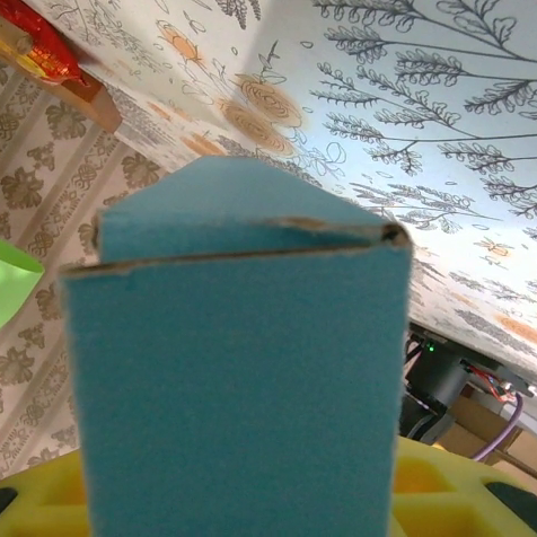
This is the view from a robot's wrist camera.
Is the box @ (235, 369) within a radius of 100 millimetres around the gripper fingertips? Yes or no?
Yes

